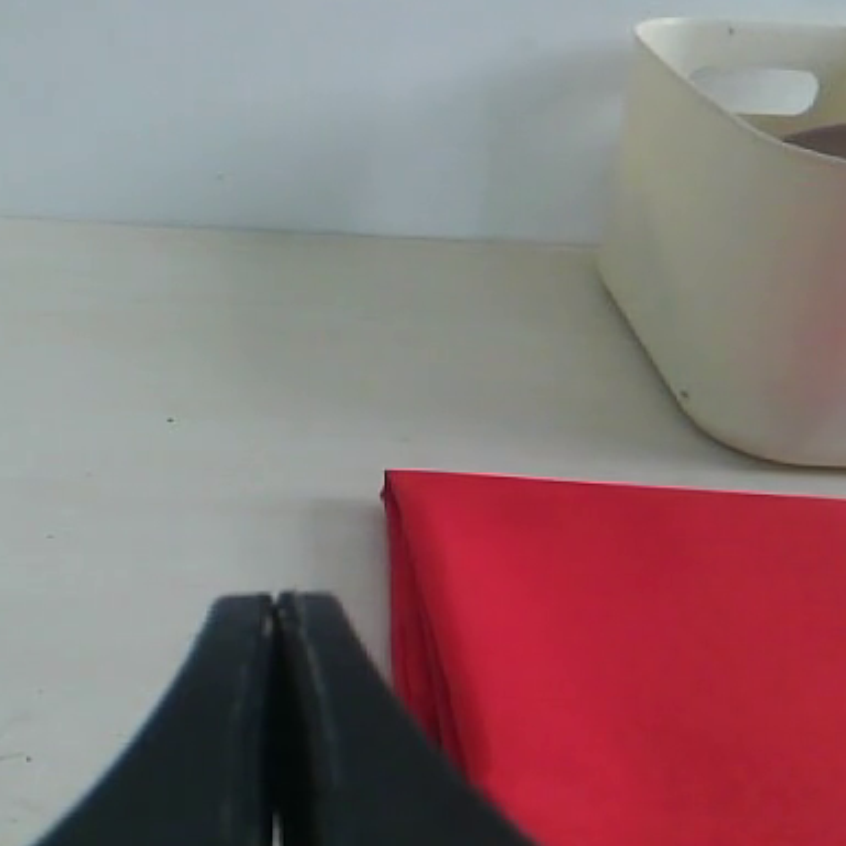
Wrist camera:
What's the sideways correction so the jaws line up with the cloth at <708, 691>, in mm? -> 135mm right
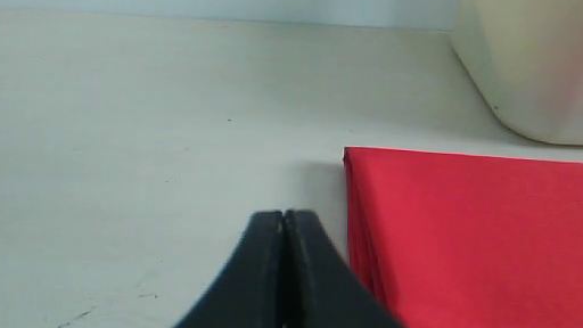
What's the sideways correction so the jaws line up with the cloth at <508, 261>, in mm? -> 135mm right
